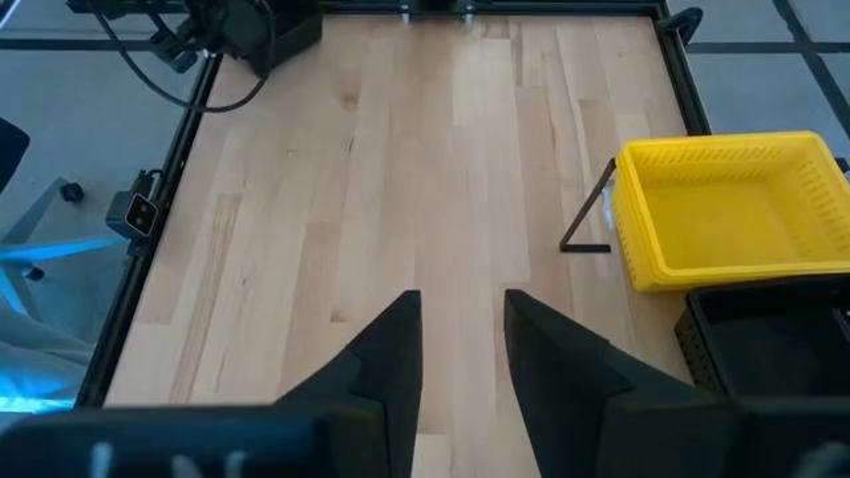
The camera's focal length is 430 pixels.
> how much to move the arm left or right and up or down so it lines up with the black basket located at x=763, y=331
Right 10.2 inches, then down 5.2 inches.
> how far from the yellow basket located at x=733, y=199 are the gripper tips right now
15.1 inches.
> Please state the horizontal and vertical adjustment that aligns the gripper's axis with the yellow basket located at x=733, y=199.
Right 10.5 inches, then down 1.8 inches.
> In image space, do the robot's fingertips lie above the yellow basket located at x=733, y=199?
No.
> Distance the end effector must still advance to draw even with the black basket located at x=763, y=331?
7.7 inches.
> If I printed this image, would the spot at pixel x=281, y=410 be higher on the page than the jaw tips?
No.
